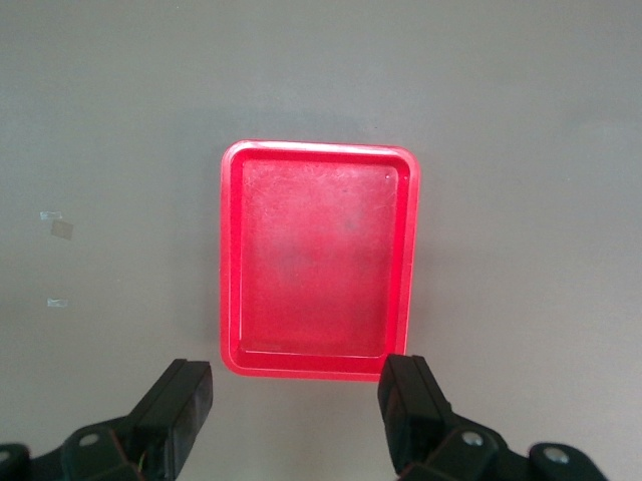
| pixel 599,158 camera depth | 54 centimetres. |
| 3D distance between pixel 357,436 and pixel 117,249 | 46 centimetres. |
| pixel 357,436 depth from viewpoint | 60 centimetres. |
| sensor-to-pixel 215,134 distance | 54 centimetres. |
| depth of pixel 93,375 | 59 centimetres. |
